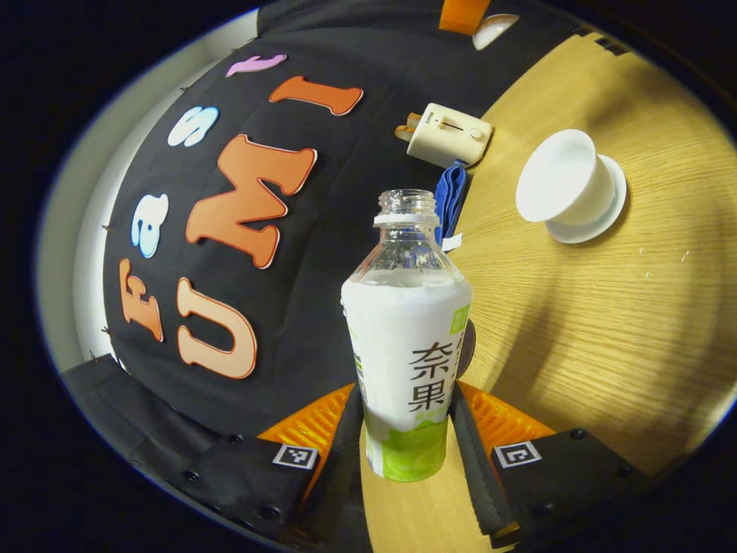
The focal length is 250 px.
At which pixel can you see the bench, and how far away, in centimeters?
(603, 339), 8.1 centimeters

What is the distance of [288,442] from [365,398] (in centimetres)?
4.5

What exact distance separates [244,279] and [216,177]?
0.354m

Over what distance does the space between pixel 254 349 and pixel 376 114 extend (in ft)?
2.629

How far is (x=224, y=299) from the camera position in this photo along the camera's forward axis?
59.5 cm

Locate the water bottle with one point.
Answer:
(406, 339)

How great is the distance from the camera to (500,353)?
6.93 inches

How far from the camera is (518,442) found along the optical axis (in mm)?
59

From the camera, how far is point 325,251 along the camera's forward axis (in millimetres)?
613

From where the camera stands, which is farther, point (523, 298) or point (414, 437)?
point (523, 298)

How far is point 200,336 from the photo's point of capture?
1.968 feet

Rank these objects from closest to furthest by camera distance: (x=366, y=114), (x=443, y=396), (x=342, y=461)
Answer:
1. (x=342, y=461)
2. (x=443, y=396)
3. (x=366, y=114)

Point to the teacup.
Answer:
(564,184)

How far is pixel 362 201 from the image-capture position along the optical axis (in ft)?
2.007

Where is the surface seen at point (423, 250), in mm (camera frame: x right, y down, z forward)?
(21, -11, 91)

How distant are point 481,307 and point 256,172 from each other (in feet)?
2.141

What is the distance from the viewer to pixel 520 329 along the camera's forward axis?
0.161 m

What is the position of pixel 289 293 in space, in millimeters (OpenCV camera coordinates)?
(-203, 47, 609)

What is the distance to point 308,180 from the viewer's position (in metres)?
0.588

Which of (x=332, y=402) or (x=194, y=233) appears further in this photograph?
(x=194, y=233)
